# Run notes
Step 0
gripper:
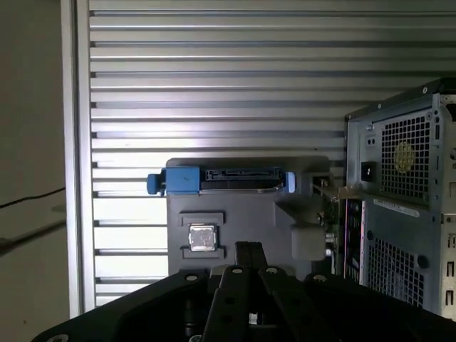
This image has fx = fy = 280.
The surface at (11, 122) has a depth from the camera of 1.18m.
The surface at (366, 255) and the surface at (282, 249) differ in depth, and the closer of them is the surface at (366, 255).
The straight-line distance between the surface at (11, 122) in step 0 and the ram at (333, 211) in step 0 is 1.38m.
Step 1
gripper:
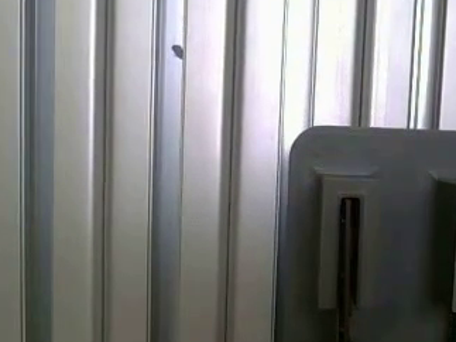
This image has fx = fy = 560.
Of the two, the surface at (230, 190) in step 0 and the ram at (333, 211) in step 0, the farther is the ram at (333, 211) in step 0.
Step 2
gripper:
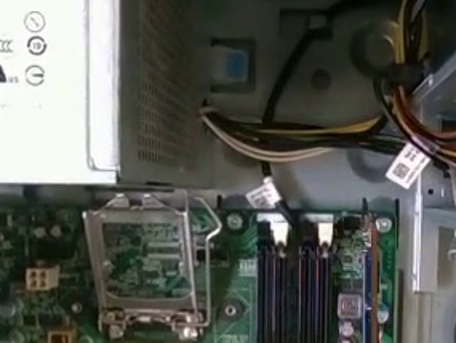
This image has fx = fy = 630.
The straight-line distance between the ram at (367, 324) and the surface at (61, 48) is 0.19m.
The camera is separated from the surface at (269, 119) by 0.32m.
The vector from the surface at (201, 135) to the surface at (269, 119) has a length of 0.04m.
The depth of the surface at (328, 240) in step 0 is 0.31m.
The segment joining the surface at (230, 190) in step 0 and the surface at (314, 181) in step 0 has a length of 0.15m.
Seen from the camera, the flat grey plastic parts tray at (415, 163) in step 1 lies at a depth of 0.16m.
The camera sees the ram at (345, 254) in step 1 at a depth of 0.16m.
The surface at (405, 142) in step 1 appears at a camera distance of 0.16m.
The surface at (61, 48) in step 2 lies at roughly 0.17m from the camera.
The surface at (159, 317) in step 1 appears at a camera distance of 0.18m.
